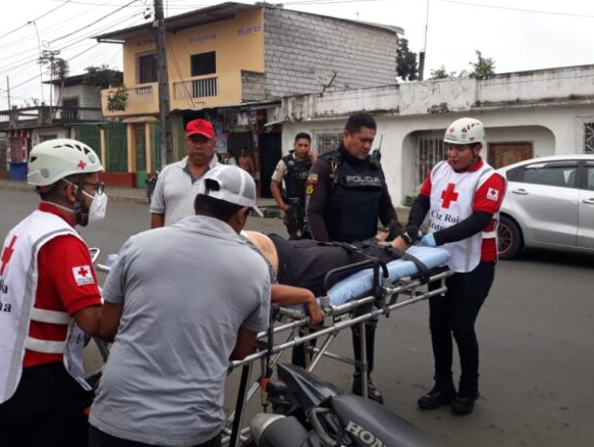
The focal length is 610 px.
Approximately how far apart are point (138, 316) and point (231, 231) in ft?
1.31

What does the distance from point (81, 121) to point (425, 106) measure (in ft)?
65.7

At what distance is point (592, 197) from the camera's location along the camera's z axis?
26.4 ft

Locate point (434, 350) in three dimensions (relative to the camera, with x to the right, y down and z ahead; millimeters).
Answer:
(911, 838, 4054)

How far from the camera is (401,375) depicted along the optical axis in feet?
15.2

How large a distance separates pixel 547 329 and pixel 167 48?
20944 mm

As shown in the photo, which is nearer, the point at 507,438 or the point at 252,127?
the point at 507,438

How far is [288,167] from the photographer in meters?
7.09

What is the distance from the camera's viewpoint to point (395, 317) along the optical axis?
20.0 feet

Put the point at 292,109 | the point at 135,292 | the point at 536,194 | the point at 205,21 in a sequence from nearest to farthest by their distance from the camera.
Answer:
the point at 135,292 → the point at 536,194 → the point at 292,109 → the point at 205,21

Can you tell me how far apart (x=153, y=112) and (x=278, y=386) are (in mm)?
22049

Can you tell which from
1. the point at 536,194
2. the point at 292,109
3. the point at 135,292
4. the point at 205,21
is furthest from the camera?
the point at 205,21

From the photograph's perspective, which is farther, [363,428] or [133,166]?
[133,166]

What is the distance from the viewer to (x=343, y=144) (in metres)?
4.05

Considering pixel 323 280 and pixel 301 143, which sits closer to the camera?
pixel 323 280

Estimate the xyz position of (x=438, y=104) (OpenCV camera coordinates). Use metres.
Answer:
(3.39, -2.84, 14.41)

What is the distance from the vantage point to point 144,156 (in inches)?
955

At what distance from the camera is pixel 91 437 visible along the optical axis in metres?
2.01

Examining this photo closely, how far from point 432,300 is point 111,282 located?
2560mm

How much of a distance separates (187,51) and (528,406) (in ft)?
69.2

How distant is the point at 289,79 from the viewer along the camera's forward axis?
21259mm

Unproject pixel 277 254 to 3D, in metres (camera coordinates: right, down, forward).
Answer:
(-0.10, 0.16, 3.27)

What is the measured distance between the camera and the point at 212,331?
1938 mm
